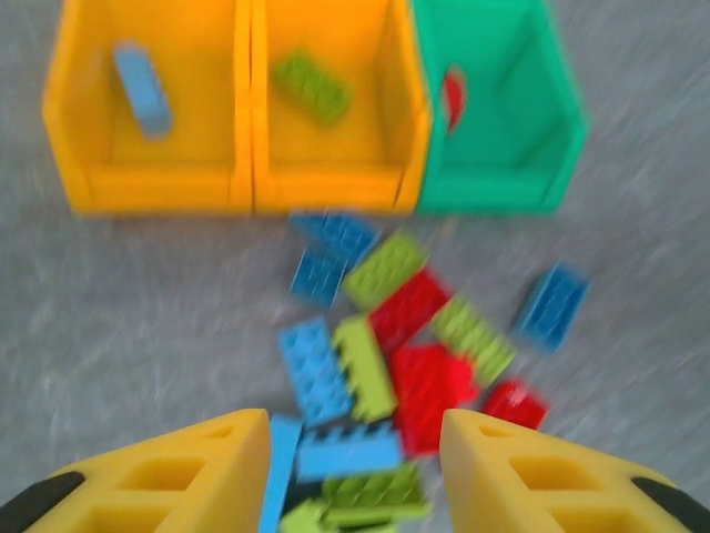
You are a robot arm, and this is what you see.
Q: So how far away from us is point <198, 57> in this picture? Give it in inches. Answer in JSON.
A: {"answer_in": 14.9}
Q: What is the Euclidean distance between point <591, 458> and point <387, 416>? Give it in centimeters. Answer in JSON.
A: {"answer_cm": 22.9}
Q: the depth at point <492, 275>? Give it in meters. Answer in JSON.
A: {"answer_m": 0.357}
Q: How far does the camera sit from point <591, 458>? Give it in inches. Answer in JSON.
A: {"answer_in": 2.7}
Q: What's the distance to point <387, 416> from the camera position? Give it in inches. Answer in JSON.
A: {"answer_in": 11.3}
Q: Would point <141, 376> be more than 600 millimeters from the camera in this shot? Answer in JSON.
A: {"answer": false}
